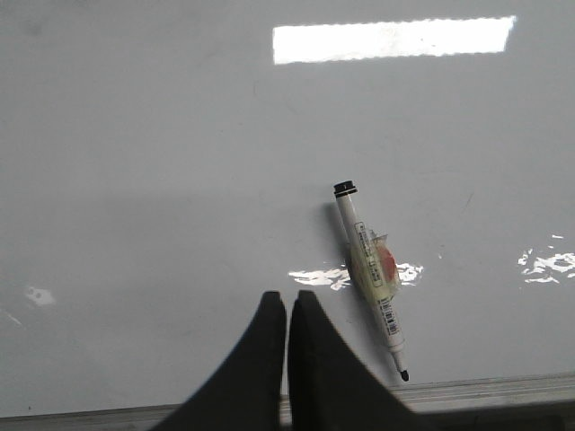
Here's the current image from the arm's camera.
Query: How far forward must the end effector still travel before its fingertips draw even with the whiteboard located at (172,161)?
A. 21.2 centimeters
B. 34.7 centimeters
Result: A. 21.2 centimeters
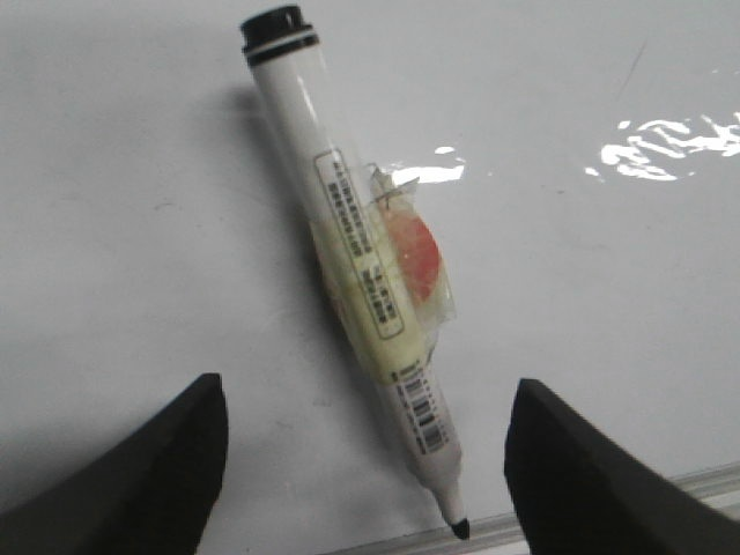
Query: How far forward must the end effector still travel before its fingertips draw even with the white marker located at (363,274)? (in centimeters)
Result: 1.9 centimeters
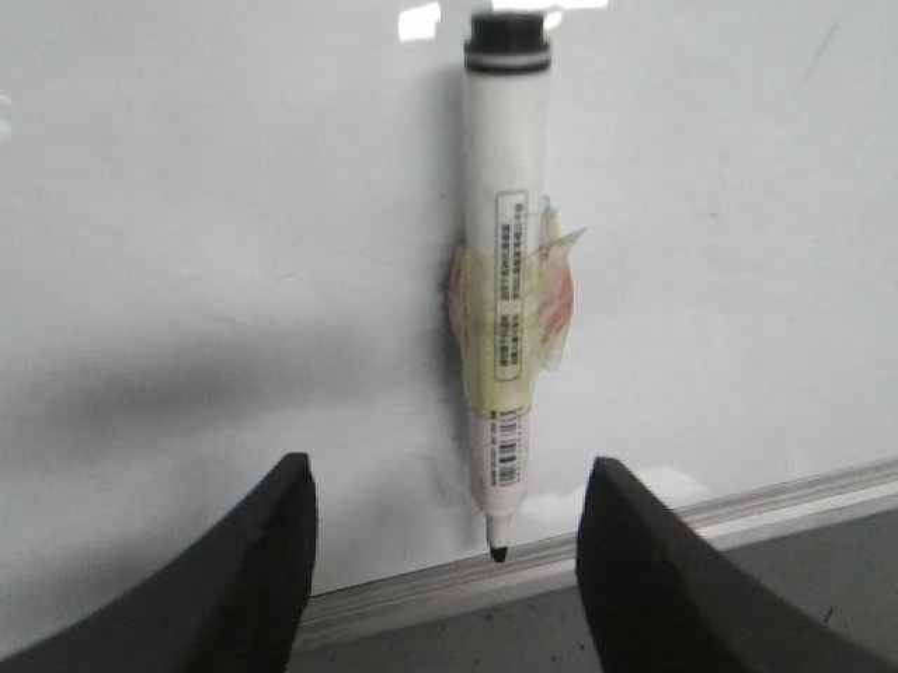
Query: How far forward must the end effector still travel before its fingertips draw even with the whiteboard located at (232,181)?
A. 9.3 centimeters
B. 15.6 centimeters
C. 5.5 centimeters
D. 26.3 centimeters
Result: C. 5.5 centimeters
